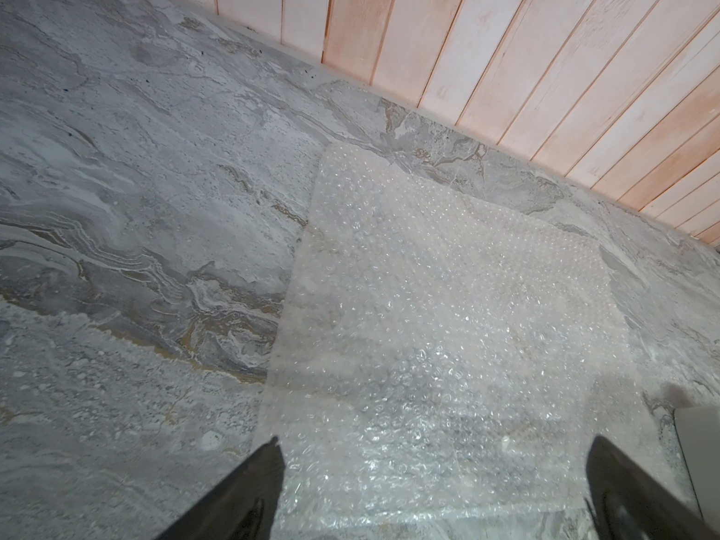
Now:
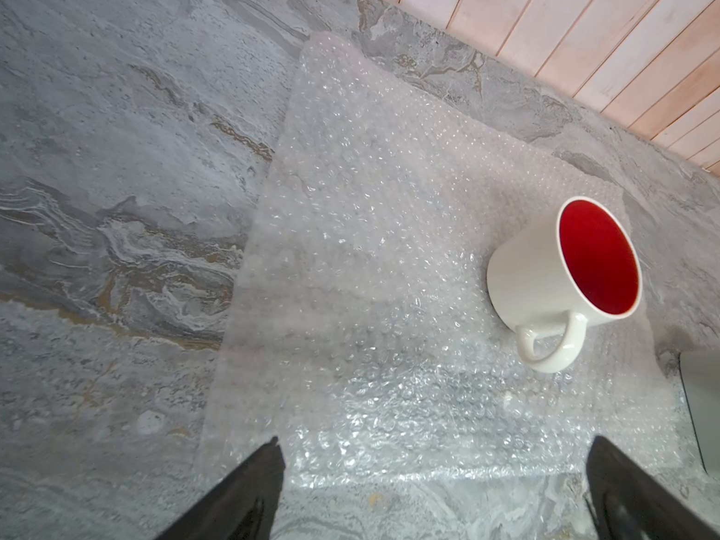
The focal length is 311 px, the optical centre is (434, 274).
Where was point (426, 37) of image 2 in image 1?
[439, 134]
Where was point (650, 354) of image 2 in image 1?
[643, 408]
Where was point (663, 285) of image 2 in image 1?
[654, 344]
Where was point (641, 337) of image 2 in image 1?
[633, 391]
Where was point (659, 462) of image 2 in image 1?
hidden
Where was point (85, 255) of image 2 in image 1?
[176, 305]
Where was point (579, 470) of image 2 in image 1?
[574, 517]
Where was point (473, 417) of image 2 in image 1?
[475, 458]
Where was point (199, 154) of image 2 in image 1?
[262, 229]
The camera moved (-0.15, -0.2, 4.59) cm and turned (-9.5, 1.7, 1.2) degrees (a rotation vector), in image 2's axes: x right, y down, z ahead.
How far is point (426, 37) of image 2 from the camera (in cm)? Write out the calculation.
Same point in image 1: (439, 134)
Lens distortion: small, but non-square pixels can throw off triangulation
Depth: about 33.6 cm
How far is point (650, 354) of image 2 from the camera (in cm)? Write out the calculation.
Same point in image 1: (643, 408)
Lens distortion: small, but non-square pixels can throw off triangulation
Depth: about 33.1 cm
